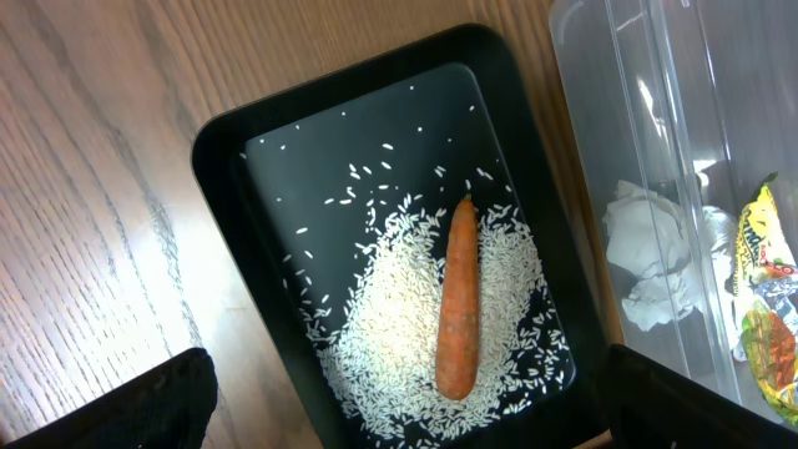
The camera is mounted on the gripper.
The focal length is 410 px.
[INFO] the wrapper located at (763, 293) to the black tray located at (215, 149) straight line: 36 centimeters
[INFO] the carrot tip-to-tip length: 13 centimeters
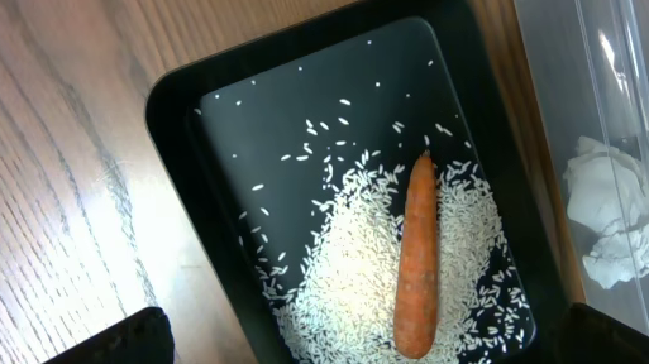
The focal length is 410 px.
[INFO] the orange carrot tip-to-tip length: 13 centimeters
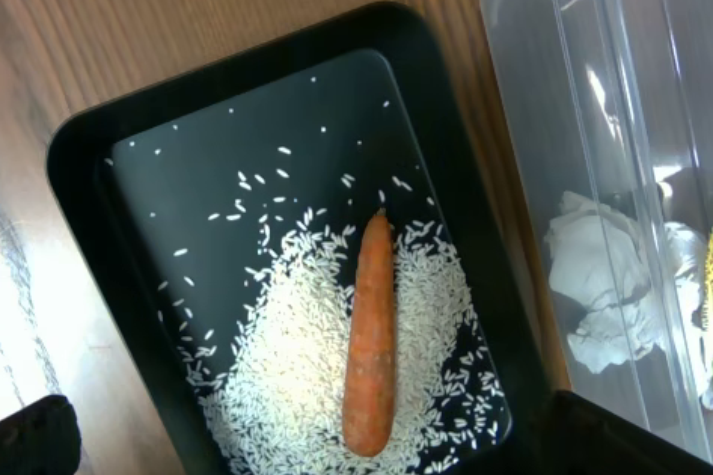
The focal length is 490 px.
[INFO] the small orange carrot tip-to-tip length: 13 centimeters
